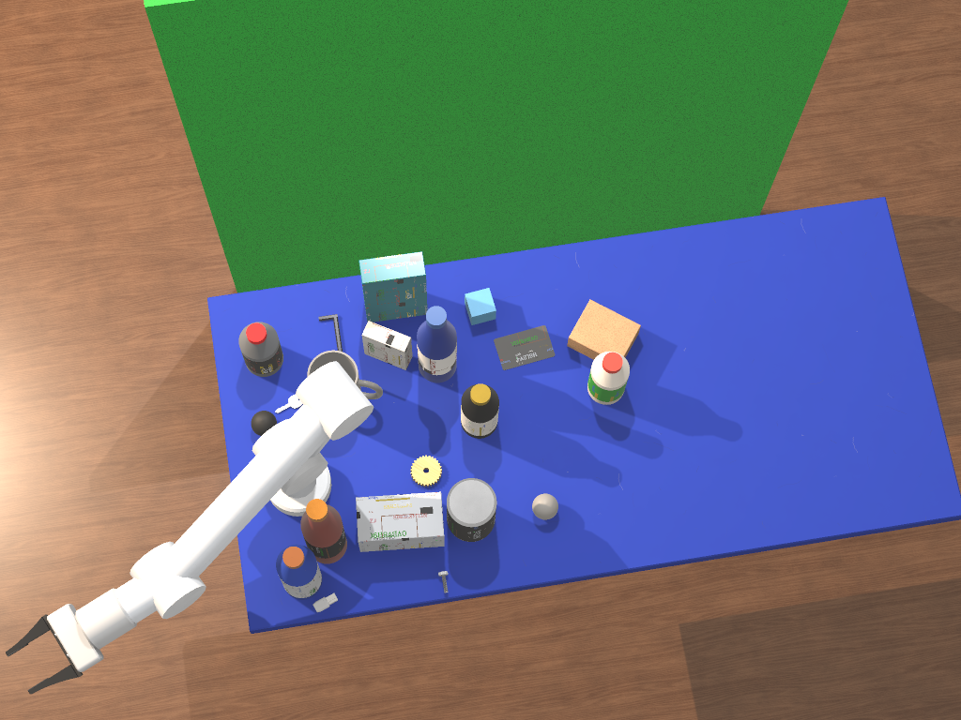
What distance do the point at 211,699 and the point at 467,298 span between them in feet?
3.872

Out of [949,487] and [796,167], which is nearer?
[949,487]

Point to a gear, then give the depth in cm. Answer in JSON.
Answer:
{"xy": [422, 466], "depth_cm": 280.4}

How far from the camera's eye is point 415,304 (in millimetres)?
2836

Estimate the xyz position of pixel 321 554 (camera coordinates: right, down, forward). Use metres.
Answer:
(-0.235, 0.288, 2.701)

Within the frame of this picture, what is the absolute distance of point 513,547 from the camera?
2.777 metres

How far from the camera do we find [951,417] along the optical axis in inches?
149.62

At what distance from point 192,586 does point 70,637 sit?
19.0cm

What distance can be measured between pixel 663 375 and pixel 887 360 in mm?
356

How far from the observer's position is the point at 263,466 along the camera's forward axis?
2562 millimetres

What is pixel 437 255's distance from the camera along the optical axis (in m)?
3.833

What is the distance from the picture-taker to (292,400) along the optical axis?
9.320 feet

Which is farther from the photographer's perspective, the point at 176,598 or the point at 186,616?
the point at 186,616

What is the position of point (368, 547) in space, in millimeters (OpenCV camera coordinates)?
(-168, 281, 2741)

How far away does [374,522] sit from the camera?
2.711 m

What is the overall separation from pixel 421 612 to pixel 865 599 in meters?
0.893

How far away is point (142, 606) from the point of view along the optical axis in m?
2.604

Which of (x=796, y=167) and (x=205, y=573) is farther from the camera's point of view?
(x=796, y=167)
